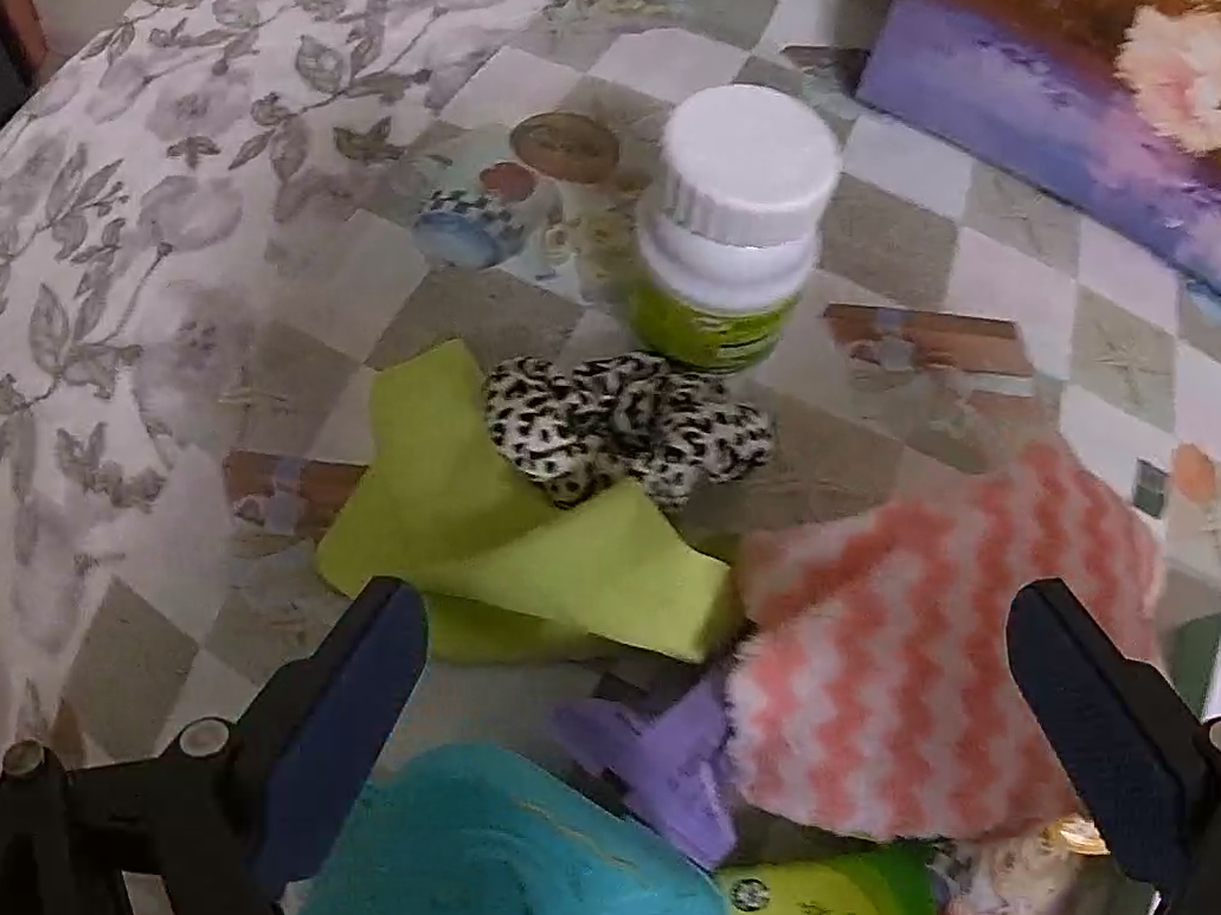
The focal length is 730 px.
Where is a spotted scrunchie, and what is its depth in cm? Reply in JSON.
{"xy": [593, 425], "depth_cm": 23.1}
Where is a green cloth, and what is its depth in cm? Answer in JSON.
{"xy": [521, 580], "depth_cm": 19.2}
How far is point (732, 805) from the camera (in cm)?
20.5
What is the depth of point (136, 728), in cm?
17.4
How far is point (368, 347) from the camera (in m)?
0.255
